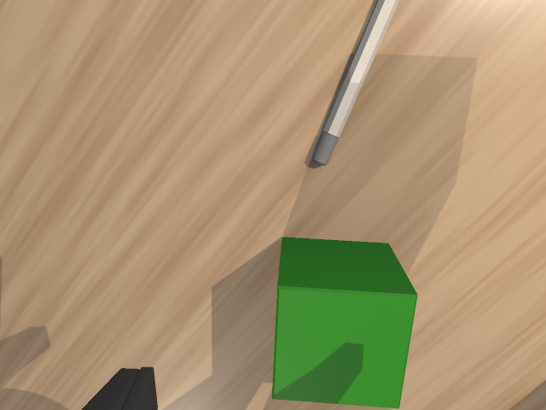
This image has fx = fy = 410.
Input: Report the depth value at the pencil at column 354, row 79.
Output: Looks like 6.5 in.
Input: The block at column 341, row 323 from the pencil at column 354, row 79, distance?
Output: Around 3.7 in, point to point.
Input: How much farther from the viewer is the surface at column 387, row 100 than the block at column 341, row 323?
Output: About 1.0 in further away.
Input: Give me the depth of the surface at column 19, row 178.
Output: About 7.6 in from the camera.
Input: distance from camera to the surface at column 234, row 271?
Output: About 7.9 in from the camera.
